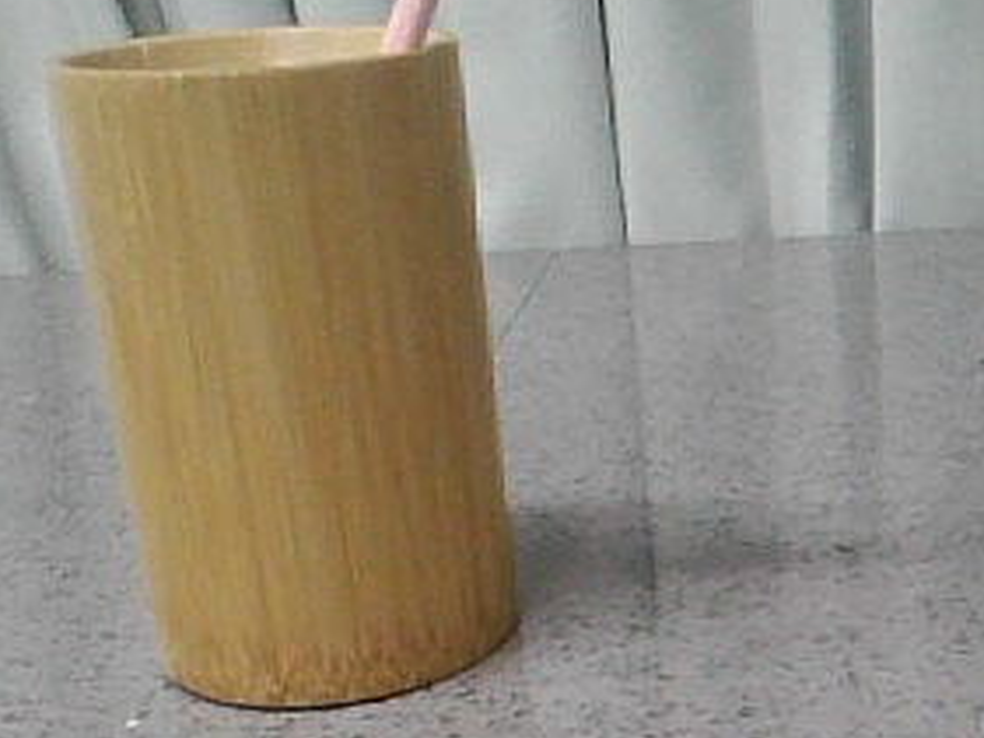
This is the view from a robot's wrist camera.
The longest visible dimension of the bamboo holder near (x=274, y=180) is 14.9 centimeters.
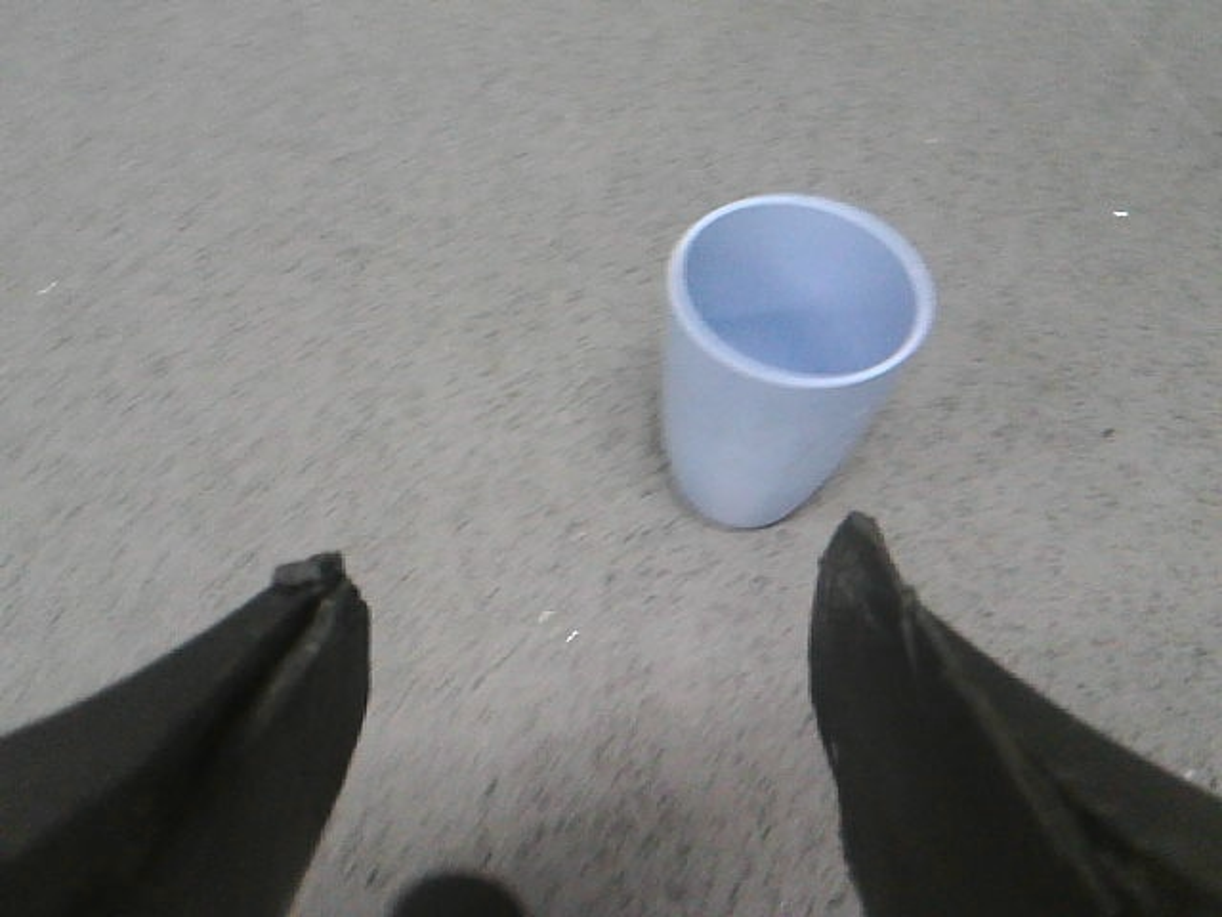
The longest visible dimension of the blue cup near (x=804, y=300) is 11.7 centimeters.
